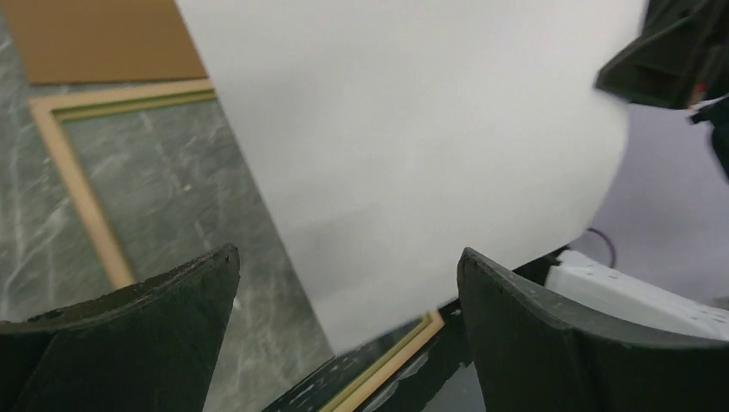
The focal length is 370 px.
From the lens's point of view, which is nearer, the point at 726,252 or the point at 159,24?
the point at 159,24

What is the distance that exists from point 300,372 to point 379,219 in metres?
0.259

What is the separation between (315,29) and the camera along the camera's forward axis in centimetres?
18.5

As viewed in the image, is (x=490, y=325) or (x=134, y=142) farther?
(x=134, y=142)

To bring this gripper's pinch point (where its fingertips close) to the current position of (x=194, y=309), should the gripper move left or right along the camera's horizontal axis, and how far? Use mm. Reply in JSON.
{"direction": "left", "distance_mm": 44}

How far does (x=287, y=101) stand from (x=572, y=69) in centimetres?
20.5

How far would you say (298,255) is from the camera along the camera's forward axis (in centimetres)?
23.9

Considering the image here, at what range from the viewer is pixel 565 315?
3.16 inches

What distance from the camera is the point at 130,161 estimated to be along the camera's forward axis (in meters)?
0.399

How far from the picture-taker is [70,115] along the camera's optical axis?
0.378 metres

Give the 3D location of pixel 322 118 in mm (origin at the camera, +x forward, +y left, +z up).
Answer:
(202, 22, 49)

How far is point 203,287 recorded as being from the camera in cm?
11.4

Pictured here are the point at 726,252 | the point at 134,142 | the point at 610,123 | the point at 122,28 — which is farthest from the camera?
the point at 726,252

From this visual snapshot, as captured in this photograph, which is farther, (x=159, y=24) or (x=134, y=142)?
(x=159, y=24)

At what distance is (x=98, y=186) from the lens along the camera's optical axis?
37.4 centimetres

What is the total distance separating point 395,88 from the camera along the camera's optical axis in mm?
214

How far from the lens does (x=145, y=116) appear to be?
42.5 centimetres

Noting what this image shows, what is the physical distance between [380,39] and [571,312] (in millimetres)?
169

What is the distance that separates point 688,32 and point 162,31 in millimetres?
547

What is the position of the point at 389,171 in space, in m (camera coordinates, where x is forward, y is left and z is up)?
(0.234, -0.016, 0.023)

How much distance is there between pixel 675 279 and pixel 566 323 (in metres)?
0.809

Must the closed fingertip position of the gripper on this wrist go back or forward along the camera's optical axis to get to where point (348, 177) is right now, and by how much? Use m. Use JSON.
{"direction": "forward", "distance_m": 0.075}

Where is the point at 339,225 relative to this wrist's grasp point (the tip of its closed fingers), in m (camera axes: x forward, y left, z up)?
(0.088, 0.009, 0.007)

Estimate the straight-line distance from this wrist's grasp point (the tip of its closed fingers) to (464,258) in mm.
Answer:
45

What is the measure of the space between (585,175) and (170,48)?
19.48 inches

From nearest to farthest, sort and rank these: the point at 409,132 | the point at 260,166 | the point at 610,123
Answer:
the point at 260,166, the point at 409,132, the point at 610,123

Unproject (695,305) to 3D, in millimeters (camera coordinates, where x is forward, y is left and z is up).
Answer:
(421, -380, -112)
